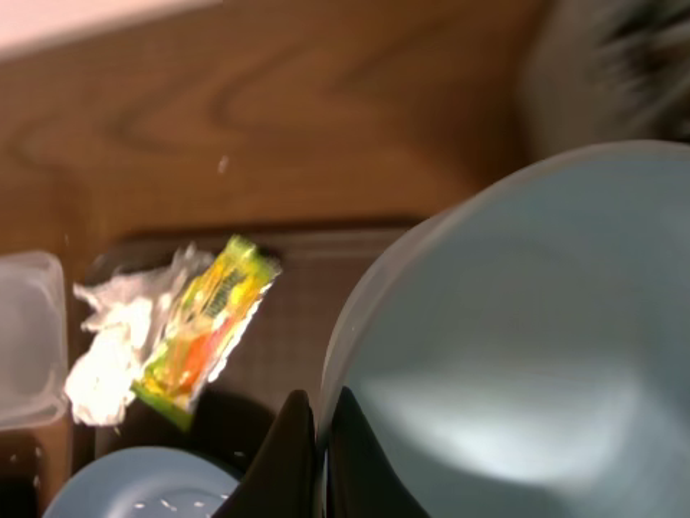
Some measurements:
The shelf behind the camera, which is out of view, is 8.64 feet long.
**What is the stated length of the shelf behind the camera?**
8.64 feet

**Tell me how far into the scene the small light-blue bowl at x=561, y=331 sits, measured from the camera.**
Approx. 5.4 inches

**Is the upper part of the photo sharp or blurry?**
Blurry

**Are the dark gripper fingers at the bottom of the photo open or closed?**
Closed or nearly closed

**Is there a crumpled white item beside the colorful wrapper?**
Yes, a crumpled white item lies right next to it.

